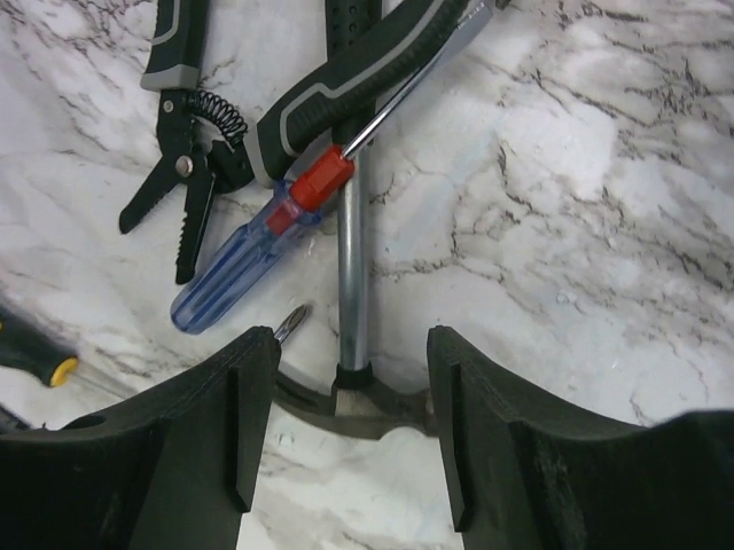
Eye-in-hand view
1. need distance point (565, 232) to the hammer at (352, 269)
[cm]
around 8 cm
2. Which one is closer to the lens, point (445, 338) or the hammer at (352, 269), in this image?
point (445, 338)
3. Find the distance between point (497, 148) and point (274, 482). [cm]
around 18 cm
4. So how far away from us is point (599, 257) in this picture, in cm?
around 17 cm
